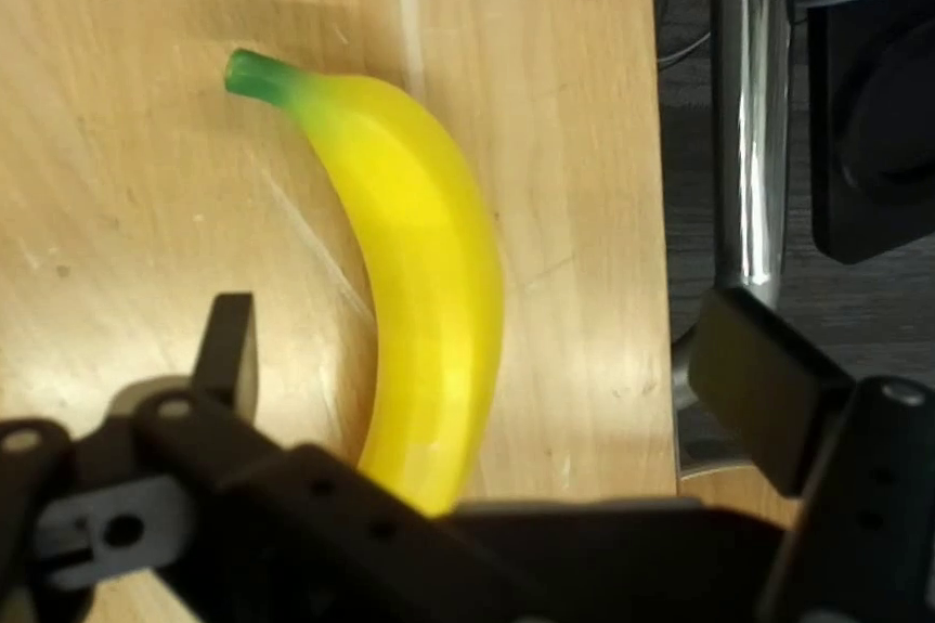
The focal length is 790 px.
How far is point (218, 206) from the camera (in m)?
0.22
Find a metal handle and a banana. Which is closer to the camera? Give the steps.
Metal handle: at (754, 102), depth ≈ 28.8 cm
Banana: at (430, 276), depth ≈ 22.1 cm
Comparison: 22.1 < 28.8
Answer: banana
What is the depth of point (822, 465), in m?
0.09
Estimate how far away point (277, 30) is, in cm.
20.4
